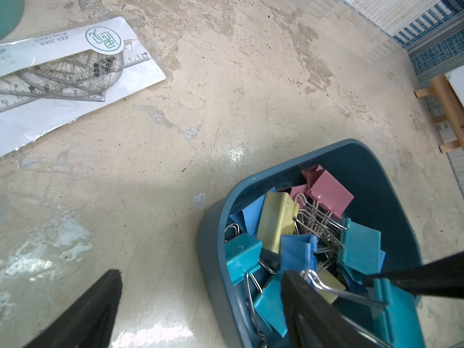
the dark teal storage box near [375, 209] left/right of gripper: right
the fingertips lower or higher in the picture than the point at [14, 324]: higher
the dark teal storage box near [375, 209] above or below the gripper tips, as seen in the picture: above
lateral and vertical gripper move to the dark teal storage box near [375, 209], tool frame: 203 mm to the right, 56 mm down
